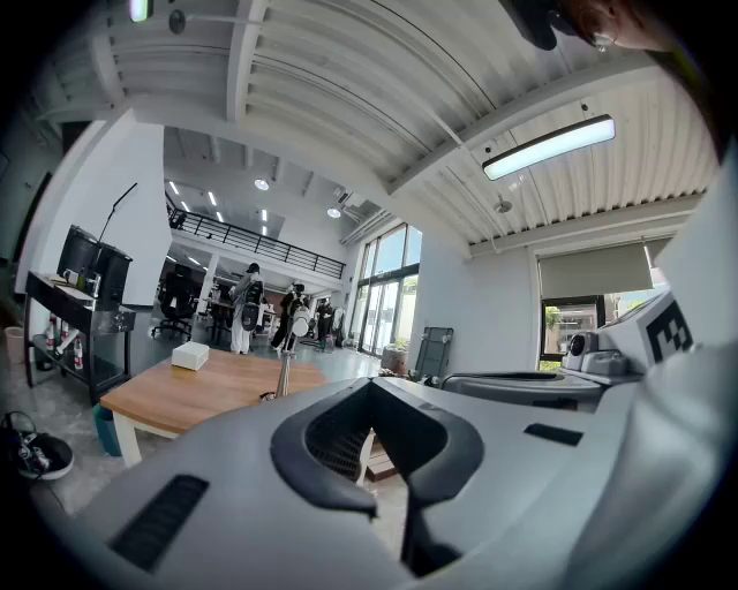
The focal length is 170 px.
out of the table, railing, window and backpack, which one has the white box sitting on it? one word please table
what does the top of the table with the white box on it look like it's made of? it looks like it's made of wood.
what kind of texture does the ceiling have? it has a corrugated look with lots of parallel ridges.
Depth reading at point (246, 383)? Around 2.5 ft.
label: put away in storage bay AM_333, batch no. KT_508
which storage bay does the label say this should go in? it should go in storage bay AM_333.
